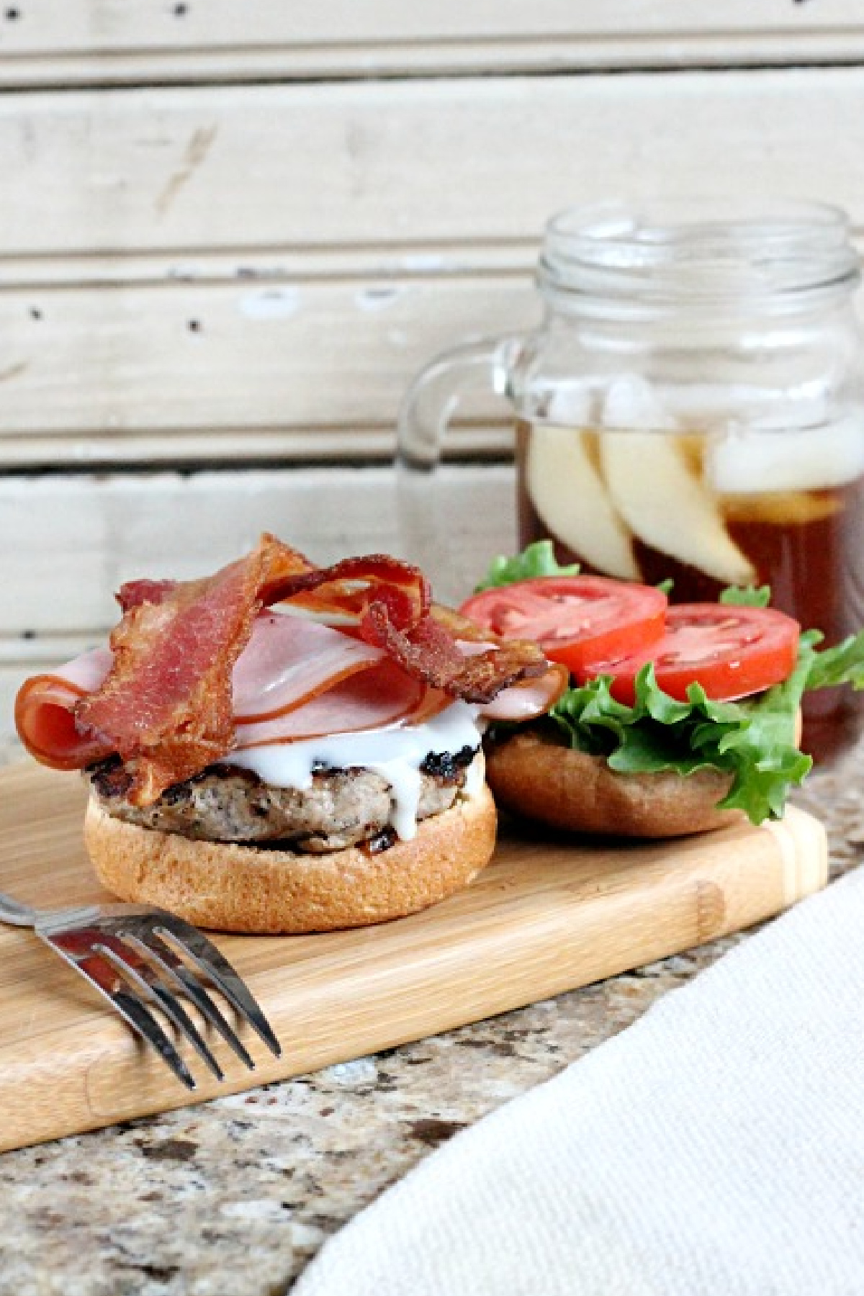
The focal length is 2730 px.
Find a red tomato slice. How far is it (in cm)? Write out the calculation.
Pixel: (710, 652)
Opposite edges: (580, 675), (798, 634)
Size in pixels = √((798 − 580)² + (675 − 634)²) = 222 px
Physical size ≈ 6.0 cm
Distance from the camera = focal length × physical size / size in pixels = 2730 × 6.0 / 222 = 73.8 cm
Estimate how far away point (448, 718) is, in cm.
69.8
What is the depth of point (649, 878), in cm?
71.3
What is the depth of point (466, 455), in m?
0.97
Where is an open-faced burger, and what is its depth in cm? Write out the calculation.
Pixel: (284, 741)
Opposite edges: (32, 753), (560, 691)
Size in pixels = √((560 − 32)² + (753 − 691)²) = 532 px
Physical size ≈ 13.4 cm
Distance from the camera = focal length × physical size / size in pixels = 2730 × 13.4 / 532 = 68.8 cm
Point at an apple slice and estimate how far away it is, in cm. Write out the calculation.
Pixel: (670, 503)
Opposite edges: (605, 432), (741, 583)
Size in pixels = √((741 − 605)² + (583 − 432)²) = 203 px
Physical size ≈ 6.0 cm
Distance from the camera = focal length × physical size / size in pixels = 2730 × 6.0 / 203 = 80.7 cm
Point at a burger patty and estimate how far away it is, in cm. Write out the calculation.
Pixel: (281, 809)
Opposite edges: (103, 805), (452, 801)
Size in pixels = √((452 − 103)² + (805 − 801)²) = 349 px
Physical size ≈ 8.6 cm
Distance from the camera = focal length × physical size / size in pixels = 2730 × 8.6 / 349 = 67.3 cm
